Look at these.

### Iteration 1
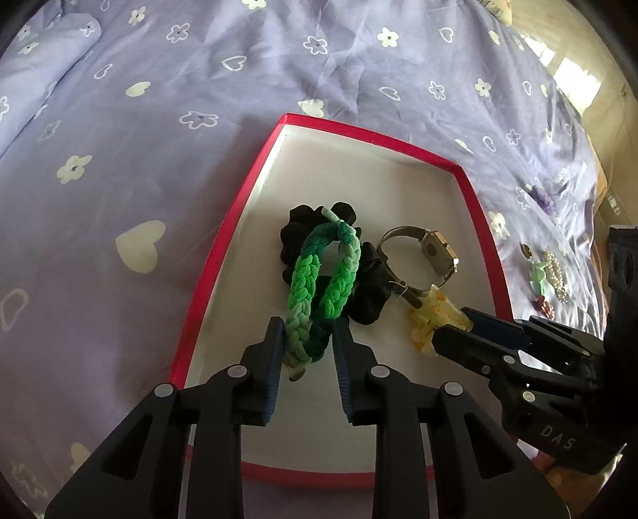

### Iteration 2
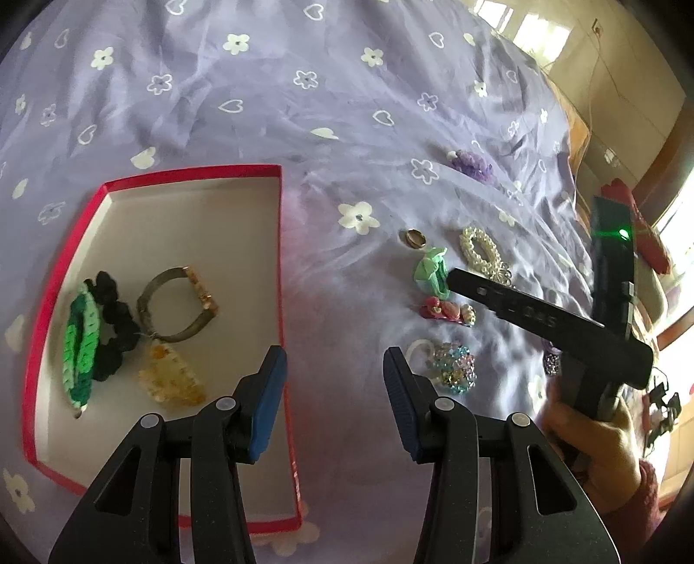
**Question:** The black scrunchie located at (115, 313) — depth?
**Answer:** 14.0cm

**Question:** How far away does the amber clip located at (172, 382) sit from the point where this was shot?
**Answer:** 12.6cm

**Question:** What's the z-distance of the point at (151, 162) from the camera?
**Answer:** 25.0cm

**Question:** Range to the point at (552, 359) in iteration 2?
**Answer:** 21.5cm

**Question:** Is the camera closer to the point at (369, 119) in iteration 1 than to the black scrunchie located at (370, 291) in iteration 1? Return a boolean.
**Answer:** false

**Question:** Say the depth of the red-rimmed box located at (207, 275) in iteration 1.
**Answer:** 12.3cm

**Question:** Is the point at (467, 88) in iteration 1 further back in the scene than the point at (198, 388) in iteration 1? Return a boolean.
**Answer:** true

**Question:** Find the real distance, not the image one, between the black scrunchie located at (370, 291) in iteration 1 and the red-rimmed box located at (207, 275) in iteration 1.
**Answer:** 9.1cm

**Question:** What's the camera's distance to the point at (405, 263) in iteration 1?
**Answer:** 17.5cm

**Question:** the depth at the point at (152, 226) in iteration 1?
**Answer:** 14.1cm

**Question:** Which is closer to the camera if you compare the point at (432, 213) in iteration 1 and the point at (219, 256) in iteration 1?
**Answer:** the point at (219, 256) in iteration 1

